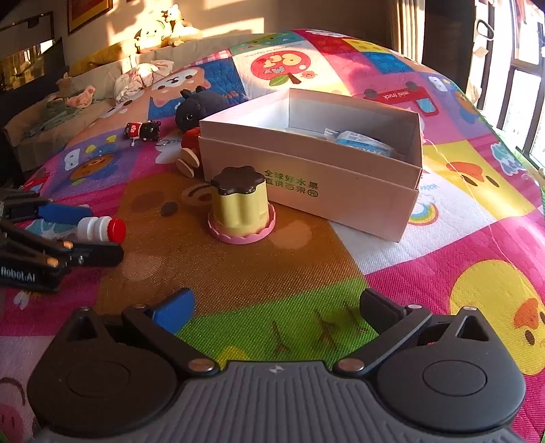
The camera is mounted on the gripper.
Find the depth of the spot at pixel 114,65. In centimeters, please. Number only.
120.5

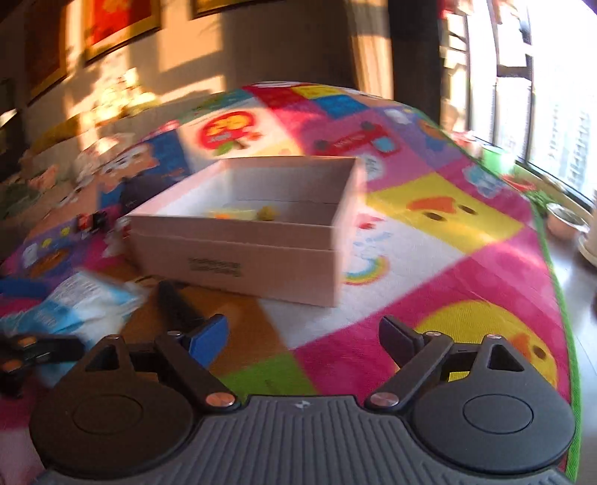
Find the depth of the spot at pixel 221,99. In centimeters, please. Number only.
61.2

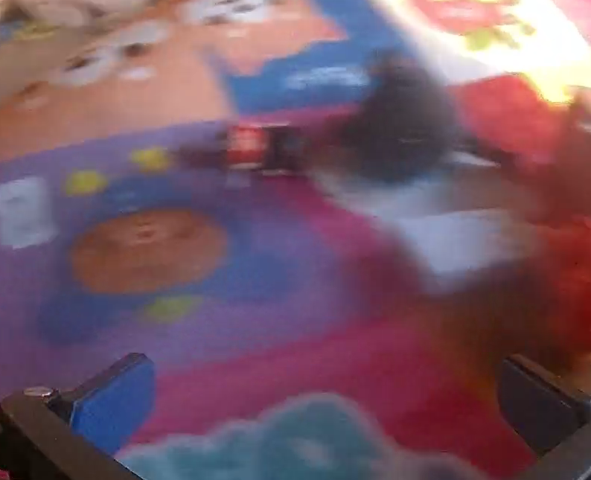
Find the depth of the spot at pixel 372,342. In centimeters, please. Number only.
24.2

